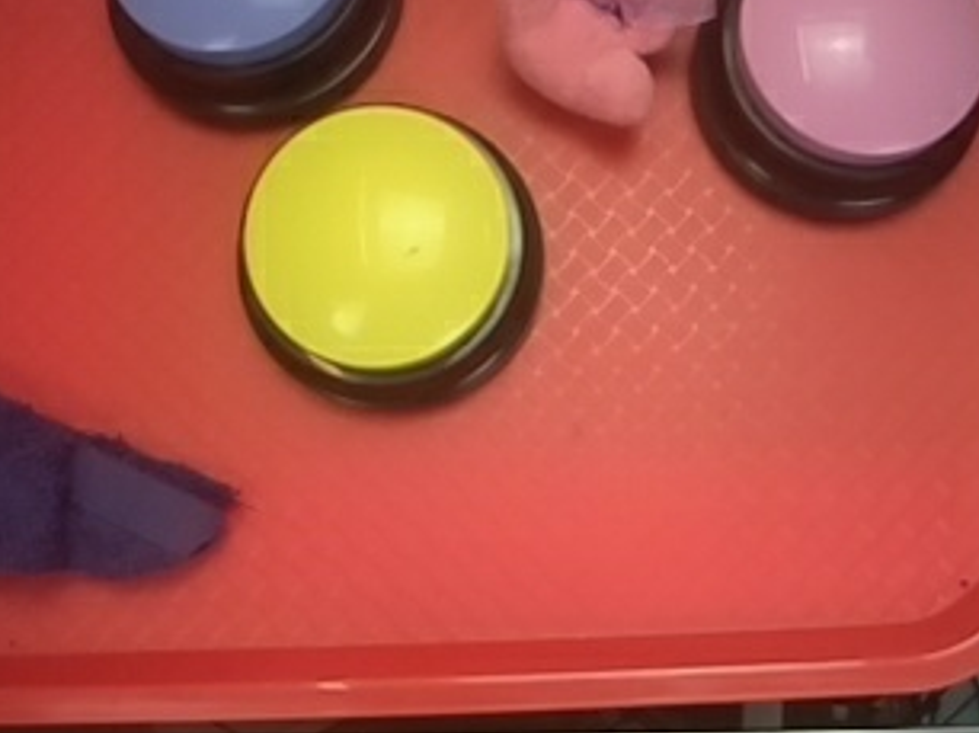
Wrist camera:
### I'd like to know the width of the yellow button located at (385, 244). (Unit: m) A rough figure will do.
To fit around the yellow button located at (385, 244), the fingers should spread 0.08 m.

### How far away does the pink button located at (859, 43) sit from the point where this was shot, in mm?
The distance from the camera to the pink button located at (859, 43) is 297 mm.

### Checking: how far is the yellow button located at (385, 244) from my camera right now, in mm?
The range from the camera to the yellow button located at (385, 244) is 286 mm.

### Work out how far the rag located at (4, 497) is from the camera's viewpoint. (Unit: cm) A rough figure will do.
Measured from the camera, the rag located at (4, 497) is 29 cm away.

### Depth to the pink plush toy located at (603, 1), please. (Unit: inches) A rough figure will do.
The range from the camera to the pink plush toy located at (603, 1) is 12 in.

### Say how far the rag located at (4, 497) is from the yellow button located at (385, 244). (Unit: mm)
The straight-line distance between the rag located at (4, 497) and the yellow button located at (385, 244) is 130 mm.

